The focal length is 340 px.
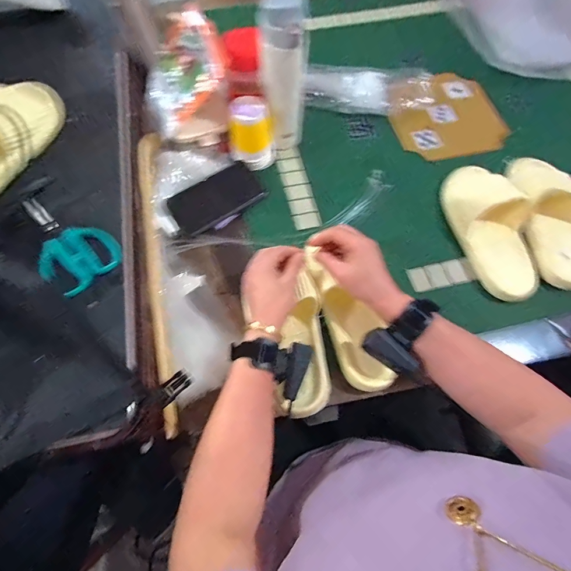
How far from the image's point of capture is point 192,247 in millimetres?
544

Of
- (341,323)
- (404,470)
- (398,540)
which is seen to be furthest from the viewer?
(341,323)

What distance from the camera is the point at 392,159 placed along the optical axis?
659 mm

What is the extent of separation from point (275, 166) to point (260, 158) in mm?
37

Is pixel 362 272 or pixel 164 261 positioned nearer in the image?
pixel 362 272

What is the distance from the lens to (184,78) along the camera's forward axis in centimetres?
55.3

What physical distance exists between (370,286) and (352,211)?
0.794 ft

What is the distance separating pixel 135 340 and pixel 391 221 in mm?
447

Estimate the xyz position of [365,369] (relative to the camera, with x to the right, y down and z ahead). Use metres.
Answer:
(0.109, 0.114, 0.460)

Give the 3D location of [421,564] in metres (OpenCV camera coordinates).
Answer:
(0.094, 0.193, 0.233)

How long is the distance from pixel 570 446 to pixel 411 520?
19.5 centimetres

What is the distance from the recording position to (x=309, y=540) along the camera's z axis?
306mm

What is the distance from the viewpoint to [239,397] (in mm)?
371

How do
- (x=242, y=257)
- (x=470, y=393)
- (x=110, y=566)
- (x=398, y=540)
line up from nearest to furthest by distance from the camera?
(x=398, y=540), (x=470, y=393), (x=242, y=257), (x=110, y=566)

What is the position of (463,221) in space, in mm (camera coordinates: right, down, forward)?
(294, -106, 560)

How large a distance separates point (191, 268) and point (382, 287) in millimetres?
291

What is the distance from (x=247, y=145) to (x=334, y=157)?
0.195 m

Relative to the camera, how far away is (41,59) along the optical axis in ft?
2.031

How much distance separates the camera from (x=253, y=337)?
15.71 inches

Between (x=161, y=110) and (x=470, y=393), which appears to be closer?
(x=470, y=393)

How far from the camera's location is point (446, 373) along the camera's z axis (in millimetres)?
419

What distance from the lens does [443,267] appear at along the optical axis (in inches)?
21.66
